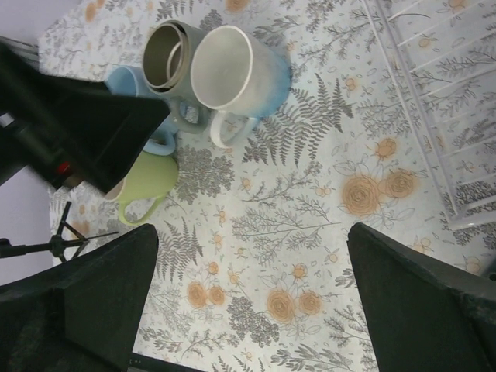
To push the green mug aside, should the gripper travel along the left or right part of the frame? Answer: left
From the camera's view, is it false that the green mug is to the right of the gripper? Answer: yes
